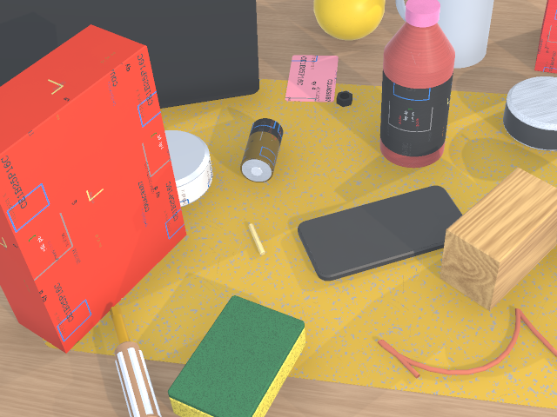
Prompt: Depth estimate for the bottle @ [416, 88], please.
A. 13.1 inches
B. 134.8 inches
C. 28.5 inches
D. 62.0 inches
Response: C

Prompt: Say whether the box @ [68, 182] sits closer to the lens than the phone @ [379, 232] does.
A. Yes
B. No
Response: A

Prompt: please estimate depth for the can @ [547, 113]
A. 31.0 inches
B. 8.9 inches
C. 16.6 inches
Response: A

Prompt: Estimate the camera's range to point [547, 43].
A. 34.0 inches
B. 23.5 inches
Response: A

